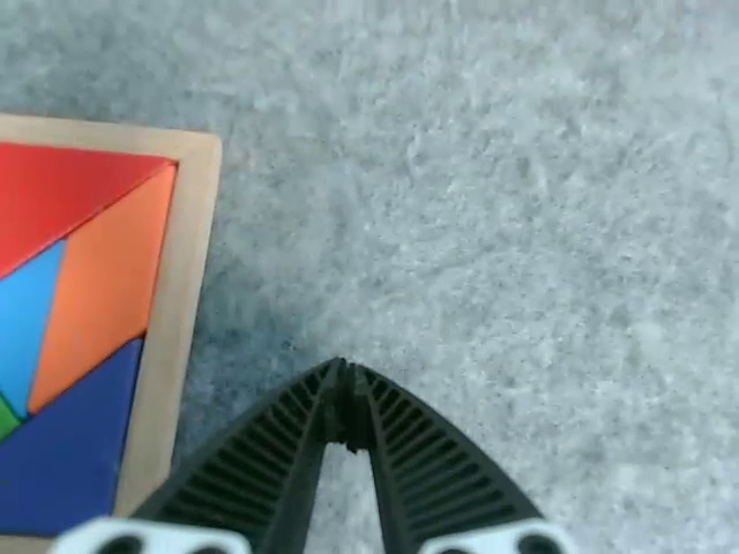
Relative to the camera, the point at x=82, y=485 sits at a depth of 0.127 metres.
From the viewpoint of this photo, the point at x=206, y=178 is 0.154 metres away.
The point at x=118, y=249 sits 0.144 metres from the camera.
